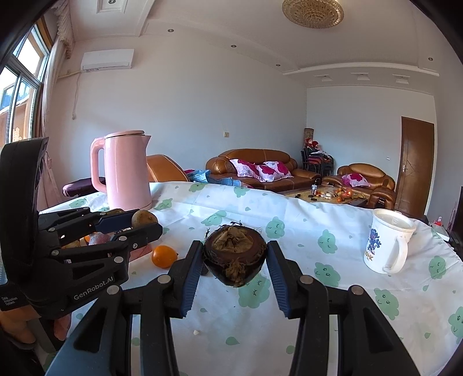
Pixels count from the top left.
A gripper closing on the dark brown husked fruit located at (235, 251) needs an opening of about 1.5 in.
From the dark brown husked fruit located at (235, 251) to the small round fruit located at (164, 256) it is 7.1 in.
